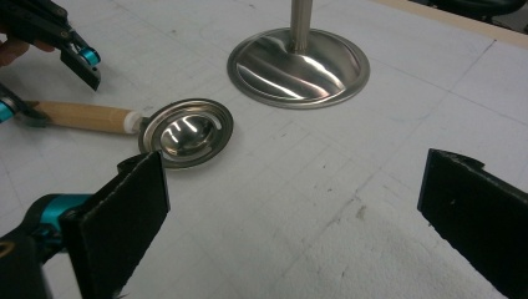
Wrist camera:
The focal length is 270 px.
The wooden handle located at (94, 117) — how wide is it in reality (cm)? Number only.
Answer:
1.9
In three-dimensional space, how far apart are the wooden handle located at (94, 117) and the scoop located at (186, 131) (cm)? Number only.
Answer:
7.5
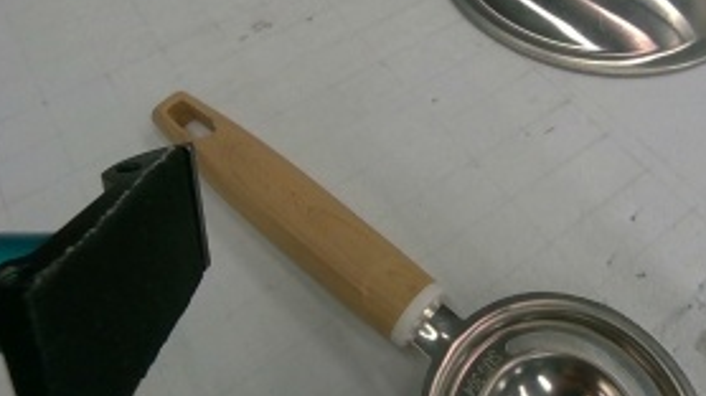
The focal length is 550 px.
The handle located at (313, 227) — how wide is it in reality (cm)? Number only.
Answer:
2.1
In three-dimensional space, how far apart are the scoop located at (549, 374) and the handle located at (313, 227) (cm)? Number only.
Answer:
7.7
